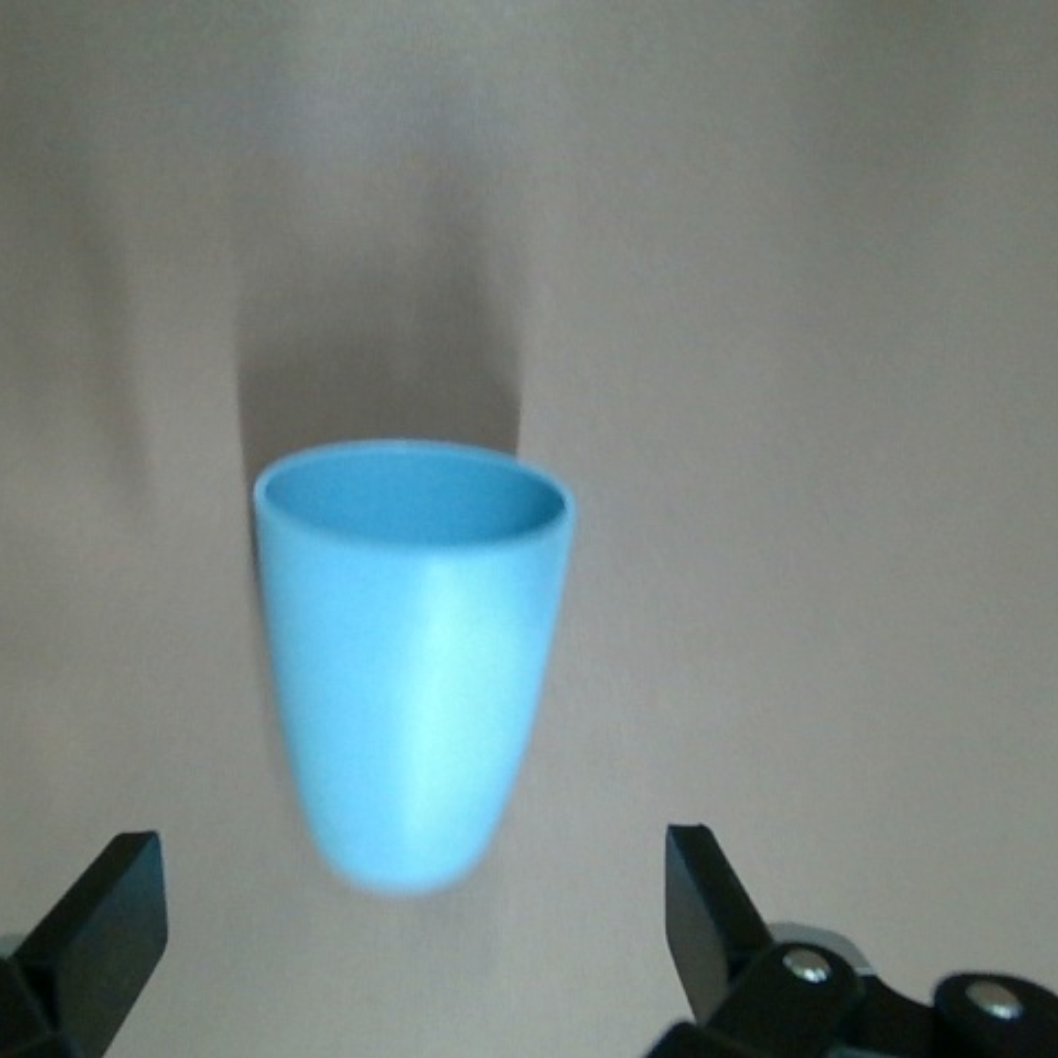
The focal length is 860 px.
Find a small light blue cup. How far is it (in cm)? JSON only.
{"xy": [411, 556], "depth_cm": 19.0}
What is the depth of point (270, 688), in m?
0.267
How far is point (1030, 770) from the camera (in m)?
0.307
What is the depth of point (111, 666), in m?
0.253
